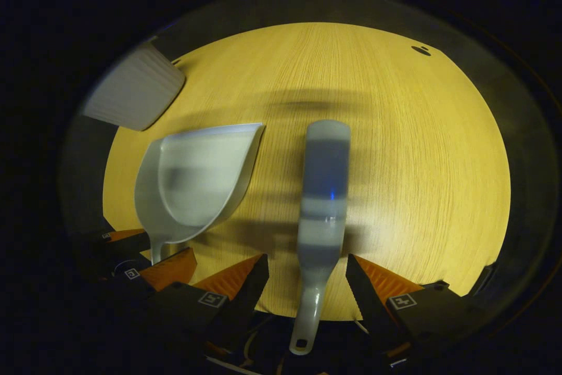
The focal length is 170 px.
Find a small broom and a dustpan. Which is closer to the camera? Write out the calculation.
Small broom: at (325, 182), depth: about 13.5 cm
Dustpan: at (196, 182), depth: about 19.2 cm
Depths: 13.5 < 19.2
Closer: small broom
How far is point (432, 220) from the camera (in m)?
0.156
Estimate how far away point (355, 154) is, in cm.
17.3
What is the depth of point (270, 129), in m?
0.187
